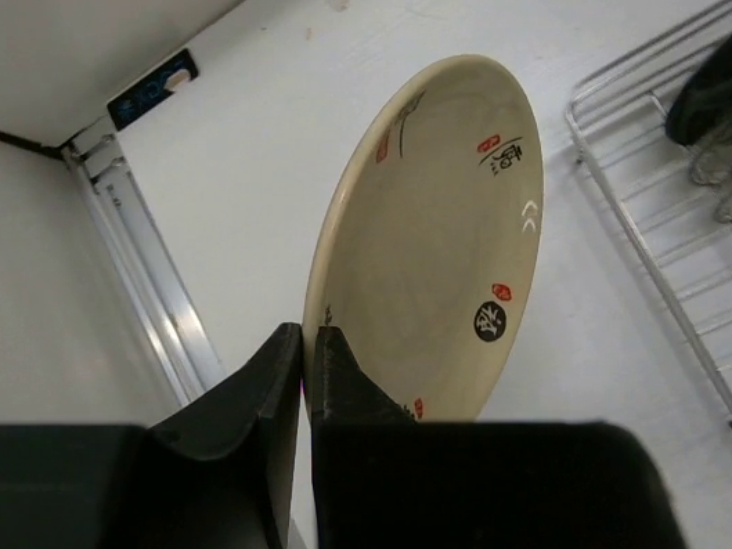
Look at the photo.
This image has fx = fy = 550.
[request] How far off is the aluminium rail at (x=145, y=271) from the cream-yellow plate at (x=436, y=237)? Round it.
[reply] They're about 18 in apart.
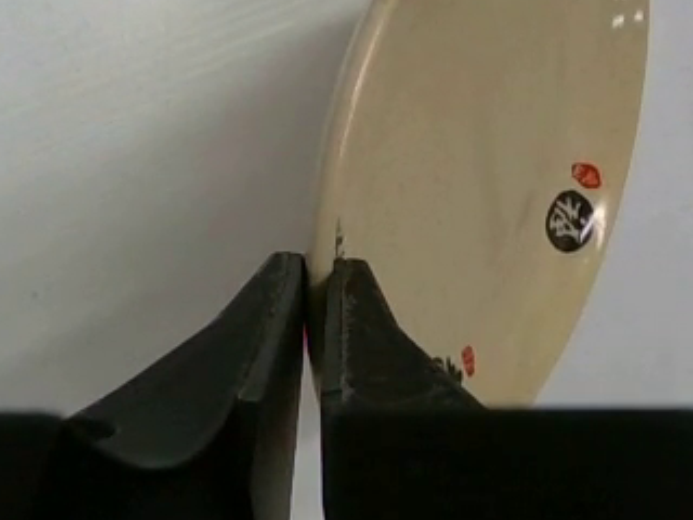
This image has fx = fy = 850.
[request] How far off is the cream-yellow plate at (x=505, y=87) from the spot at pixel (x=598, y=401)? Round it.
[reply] They're about 8 in apart.
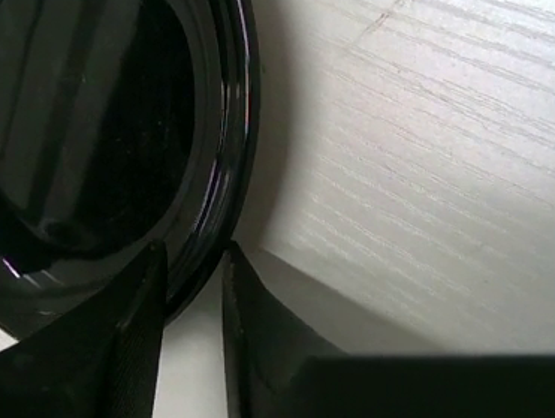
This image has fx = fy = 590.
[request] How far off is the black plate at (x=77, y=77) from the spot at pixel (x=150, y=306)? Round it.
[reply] They're about 4 in apart.
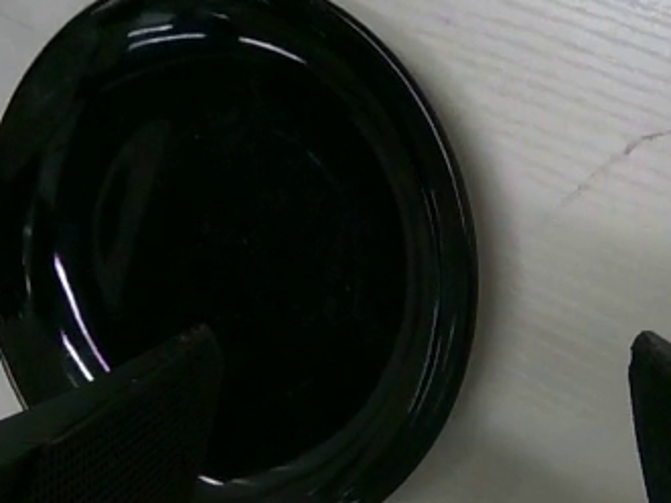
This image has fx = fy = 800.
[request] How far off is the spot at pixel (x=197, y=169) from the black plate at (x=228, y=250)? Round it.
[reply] They're about 1 in apart.
